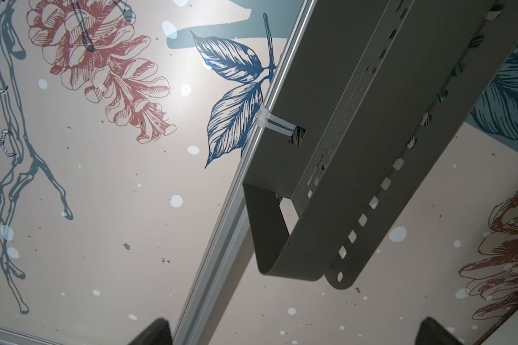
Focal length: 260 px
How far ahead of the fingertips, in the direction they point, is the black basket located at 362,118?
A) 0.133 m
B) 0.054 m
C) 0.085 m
B) 0.054 m
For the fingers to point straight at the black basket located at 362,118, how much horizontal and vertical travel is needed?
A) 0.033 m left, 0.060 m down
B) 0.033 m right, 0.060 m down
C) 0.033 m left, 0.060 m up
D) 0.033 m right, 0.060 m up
D) 0.033 m right, 0.060 m up
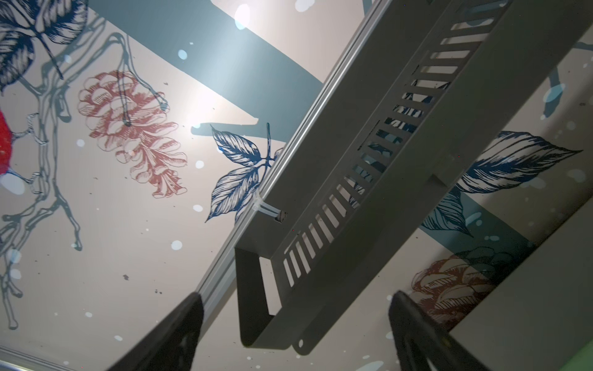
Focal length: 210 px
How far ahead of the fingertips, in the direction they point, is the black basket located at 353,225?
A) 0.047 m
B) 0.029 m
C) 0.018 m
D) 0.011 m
A) 0.047 m
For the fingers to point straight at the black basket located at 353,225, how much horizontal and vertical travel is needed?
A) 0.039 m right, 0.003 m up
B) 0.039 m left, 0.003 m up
A) 0.039 m right, 0.003 m up
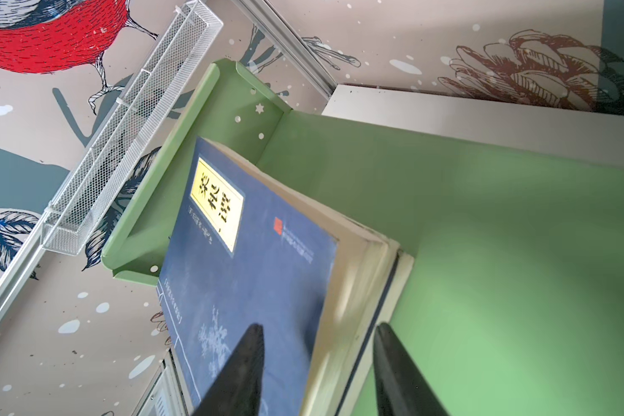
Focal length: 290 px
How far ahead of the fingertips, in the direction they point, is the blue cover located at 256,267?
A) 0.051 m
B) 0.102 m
A) 0.051 m
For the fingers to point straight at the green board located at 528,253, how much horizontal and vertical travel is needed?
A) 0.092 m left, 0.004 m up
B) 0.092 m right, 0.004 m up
B) 0.092 m right, 0.004 m up
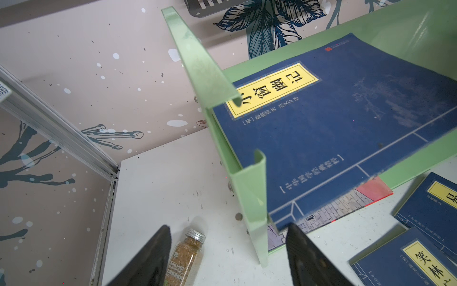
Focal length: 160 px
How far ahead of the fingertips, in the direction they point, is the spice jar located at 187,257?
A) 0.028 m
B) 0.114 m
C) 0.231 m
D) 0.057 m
B) 0.114 m
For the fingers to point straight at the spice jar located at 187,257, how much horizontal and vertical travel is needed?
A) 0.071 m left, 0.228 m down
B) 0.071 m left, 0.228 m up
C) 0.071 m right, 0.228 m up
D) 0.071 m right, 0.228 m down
A) 0.071 m left, 0.228 m down
